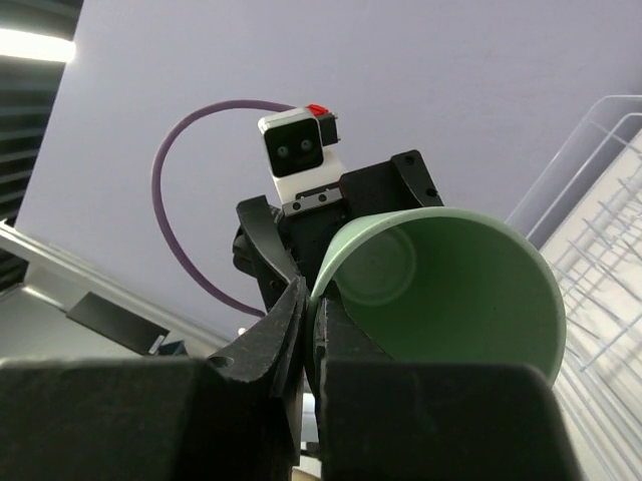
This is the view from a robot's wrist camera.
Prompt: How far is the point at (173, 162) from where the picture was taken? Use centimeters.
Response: The distance between the camera and the point at (173, 162) comes out to 70.4 cm.

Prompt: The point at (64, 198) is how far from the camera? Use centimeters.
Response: In camera coordinates, the point at (64, 198) has a depth of 74.5 cm.

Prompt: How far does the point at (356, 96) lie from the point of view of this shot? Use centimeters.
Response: From the viewpoint of this photo, the point at (356, 96) is 64.2 cm away.

